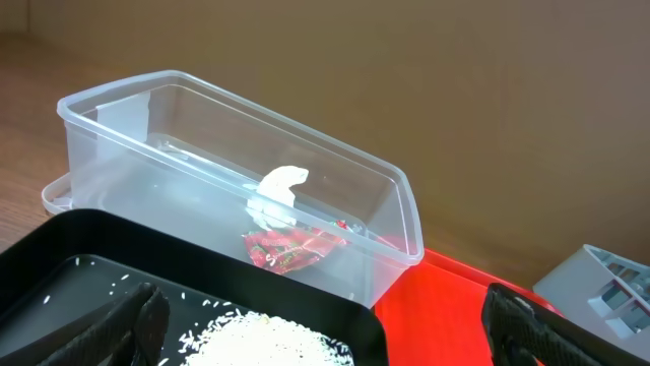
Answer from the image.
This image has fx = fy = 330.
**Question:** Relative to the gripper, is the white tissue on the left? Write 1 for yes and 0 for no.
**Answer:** 1

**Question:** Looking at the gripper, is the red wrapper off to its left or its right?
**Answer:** Left

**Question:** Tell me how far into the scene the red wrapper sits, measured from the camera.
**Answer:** 27.6 cm

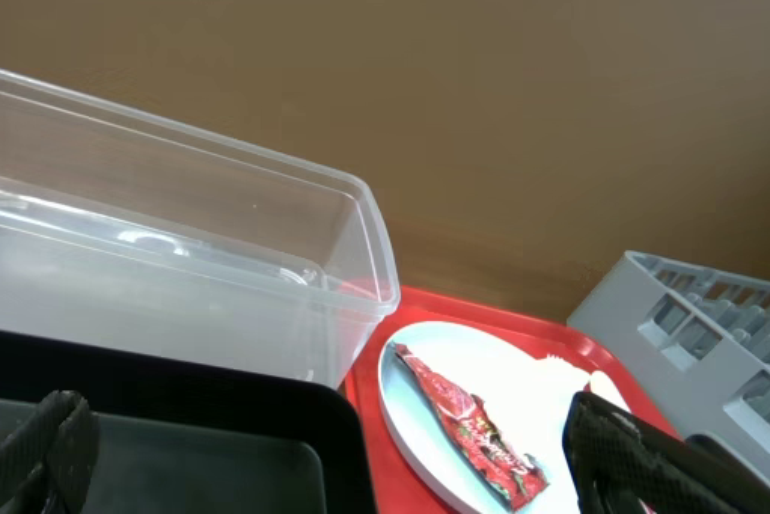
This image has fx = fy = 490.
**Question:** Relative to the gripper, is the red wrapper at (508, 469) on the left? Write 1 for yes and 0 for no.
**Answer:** 0

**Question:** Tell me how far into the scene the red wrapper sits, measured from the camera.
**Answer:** 31.1 cm

